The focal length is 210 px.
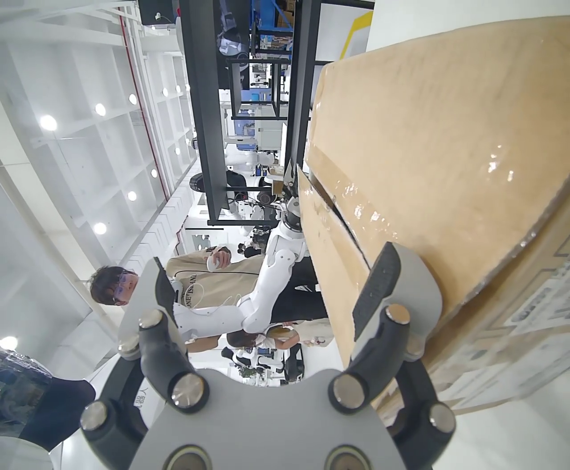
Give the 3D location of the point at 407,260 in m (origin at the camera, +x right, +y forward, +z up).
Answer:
(0.050, 0.083, -0.010)

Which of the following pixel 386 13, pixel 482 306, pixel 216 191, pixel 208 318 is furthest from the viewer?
pixel 216 191

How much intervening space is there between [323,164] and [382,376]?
20.2 cm

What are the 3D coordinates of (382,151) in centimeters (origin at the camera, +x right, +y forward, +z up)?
(6.1, 12.6, 5.0)

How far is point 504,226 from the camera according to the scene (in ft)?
0.207

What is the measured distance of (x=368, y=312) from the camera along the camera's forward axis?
8.1cm

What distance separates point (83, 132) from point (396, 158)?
535.9 cm

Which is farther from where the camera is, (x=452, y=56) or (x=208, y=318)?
(x=208, y=318)

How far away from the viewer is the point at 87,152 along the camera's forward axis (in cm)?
376.2

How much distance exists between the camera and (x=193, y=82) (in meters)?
0.614

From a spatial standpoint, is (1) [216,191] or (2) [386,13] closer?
(2) [386,13]

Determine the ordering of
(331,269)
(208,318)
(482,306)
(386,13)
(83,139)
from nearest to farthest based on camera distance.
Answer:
(482,306) < (331,269) < (386,13) < (208,318) < (83,139)

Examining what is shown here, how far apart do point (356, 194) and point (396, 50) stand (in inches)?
3.54

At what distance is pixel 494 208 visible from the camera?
0.066 m

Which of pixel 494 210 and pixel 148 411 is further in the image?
pixel 148 411

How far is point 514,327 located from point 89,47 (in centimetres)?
594.0

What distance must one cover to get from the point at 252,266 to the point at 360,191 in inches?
37.46

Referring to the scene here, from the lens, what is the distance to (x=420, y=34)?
28.5cm

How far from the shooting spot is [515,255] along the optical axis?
63mm

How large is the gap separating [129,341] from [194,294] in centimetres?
93.9

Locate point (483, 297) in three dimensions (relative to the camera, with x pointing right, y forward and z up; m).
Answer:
(0.078, 0.078, -0.024)

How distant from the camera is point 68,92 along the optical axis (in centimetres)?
323.4

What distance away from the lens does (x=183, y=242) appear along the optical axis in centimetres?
578.4
